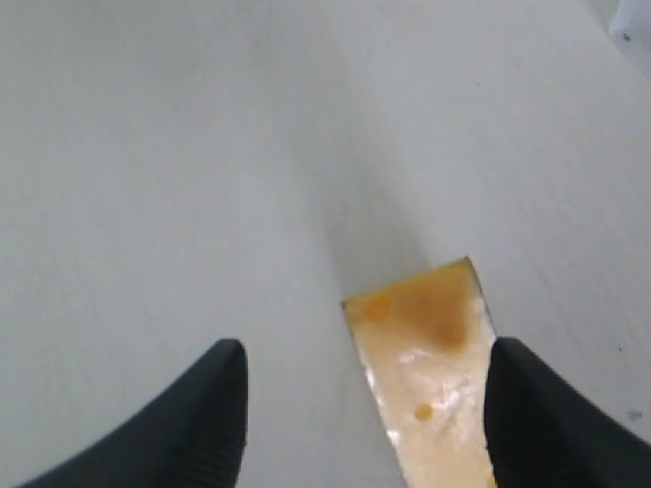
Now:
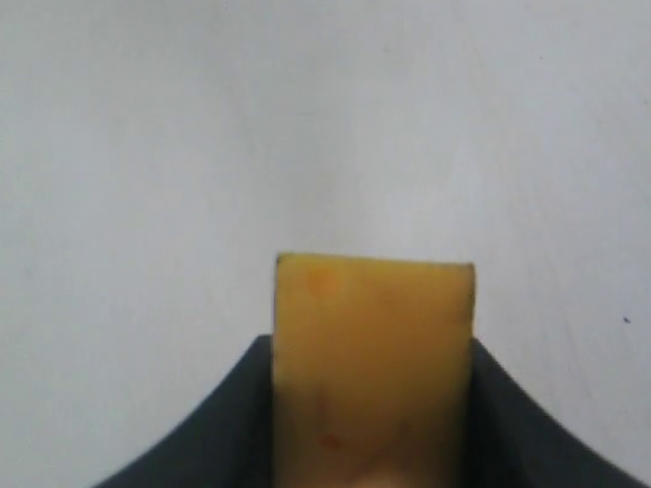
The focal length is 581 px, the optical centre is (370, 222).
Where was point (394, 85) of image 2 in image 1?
[259, 78]
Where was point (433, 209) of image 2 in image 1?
[291, 185]
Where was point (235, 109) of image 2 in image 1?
[110, 105]
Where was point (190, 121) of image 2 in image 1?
[67, 117]
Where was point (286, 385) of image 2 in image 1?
moved
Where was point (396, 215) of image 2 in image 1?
[258, 192]
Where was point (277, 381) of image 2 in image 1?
on the gripper
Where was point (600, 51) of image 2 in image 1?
[440, 43]
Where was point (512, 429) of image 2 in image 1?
on the gripper
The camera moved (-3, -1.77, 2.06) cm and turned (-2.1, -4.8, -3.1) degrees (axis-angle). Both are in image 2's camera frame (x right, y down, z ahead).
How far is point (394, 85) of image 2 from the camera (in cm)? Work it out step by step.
Match in image 1: (259, 78)
Lens distortion: small
Without the rotation = (259, 78) rotated by (2.1, 4.8, 3.1) degrees = (316, 53)
Parallax in x = 316 - 394 = -78 px
Pixels from centre = 316 - 370 = -54 px
Depth = (focal length * move right - pixels from centre * move ahead) / parallax = (581 * (-3) - (-54) * 2.06) / (-78) = (-1743 - (-111.24)) / (-78) = -1631.76 / (-78) = 20.9 cm
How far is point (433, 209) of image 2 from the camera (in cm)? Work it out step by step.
Match in image 1: (291, 185)
Lens distortion: small
Without the rotation = (291, 185) rotated by (2.1, 4.8, 3.1) degrees = (343, 161)
Parallax in x = 343 - 433 = -90 px
Pixels from centre = 343 - 370 = -27 px
Depth = (focal length * move right - pixels from centre * move ahead) / parallax = (581 * (-3) - (-27) * 2.06) / (-90) = (-1743 - (-55.62)) / (-90) = -1687.38 / (-90) = 18.7 cm
